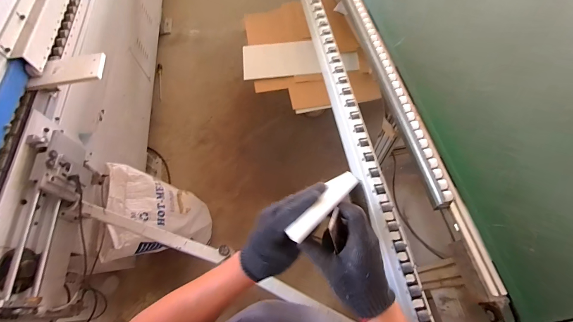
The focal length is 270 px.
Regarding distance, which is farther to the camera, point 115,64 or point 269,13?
point 269,13

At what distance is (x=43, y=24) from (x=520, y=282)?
1.770 metres

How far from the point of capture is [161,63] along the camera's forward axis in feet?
7.329

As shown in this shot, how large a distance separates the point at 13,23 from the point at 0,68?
19.2 centimetres

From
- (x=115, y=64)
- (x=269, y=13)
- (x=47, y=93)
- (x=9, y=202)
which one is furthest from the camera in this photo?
(x=269, y=13)

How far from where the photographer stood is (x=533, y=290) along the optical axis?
2.284 ft

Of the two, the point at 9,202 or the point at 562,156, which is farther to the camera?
the point at 562,156

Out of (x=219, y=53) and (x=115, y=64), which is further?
(x=219, y=53)

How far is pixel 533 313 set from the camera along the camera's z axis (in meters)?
0.682

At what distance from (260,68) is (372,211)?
4.473ft

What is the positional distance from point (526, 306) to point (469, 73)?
853mm

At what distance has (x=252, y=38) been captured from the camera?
201.0cm

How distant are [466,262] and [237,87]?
5.727 ft

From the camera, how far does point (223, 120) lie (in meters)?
2.004

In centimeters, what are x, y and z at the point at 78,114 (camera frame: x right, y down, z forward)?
(-91.9, -20.5, 120.0)

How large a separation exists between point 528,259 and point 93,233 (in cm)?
151.8

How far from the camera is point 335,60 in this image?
978mm

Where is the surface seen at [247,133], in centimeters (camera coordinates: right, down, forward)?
(-27.4, -19.8, 193.0)

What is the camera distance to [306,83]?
5.561ft

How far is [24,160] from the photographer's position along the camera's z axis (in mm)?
897

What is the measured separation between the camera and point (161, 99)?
83.69 inches

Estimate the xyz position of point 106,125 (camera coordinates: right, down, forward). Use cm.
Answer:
(-92.2, -18.3, 139.0)

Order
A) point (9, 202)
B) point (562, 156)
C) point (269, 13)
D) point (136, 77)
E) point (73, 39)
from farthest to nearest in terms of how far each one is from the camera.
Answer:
1. point (269, 13)
2. point (136, 77)
3. point (73, 39)
4. point (562, 156)
5. point (9, 202)
